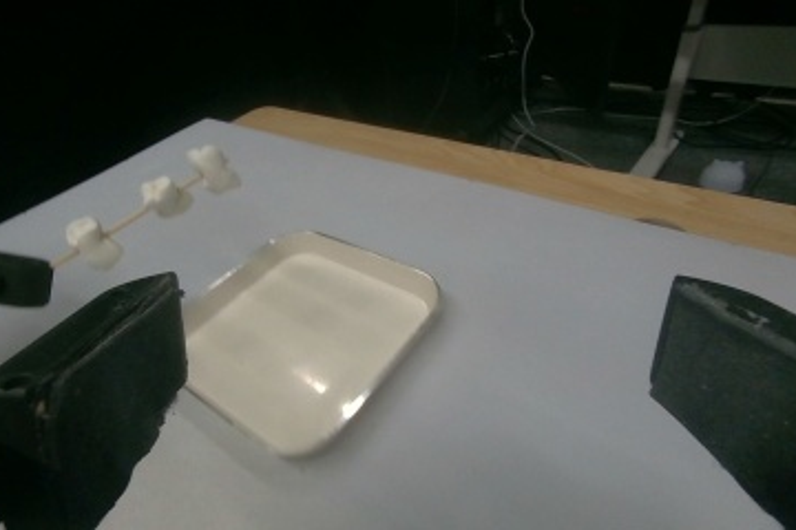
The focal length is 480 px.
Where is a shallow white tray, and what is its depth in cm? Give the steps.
Pixel: (306, 323)
Edge pixels: (226, 415), (360, 248)
Span in the image = √((360 - 226)² + (415 - 248)²) = 214 px
True span ≈ 14.5 cm
Depth = focal length · true span / span in the image = 480 · 14.5 / 214 = 32.5 cm
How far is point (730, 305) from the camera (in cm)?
7.3
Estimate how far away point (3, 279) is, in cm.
23.7
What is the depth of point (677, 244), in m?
0.333
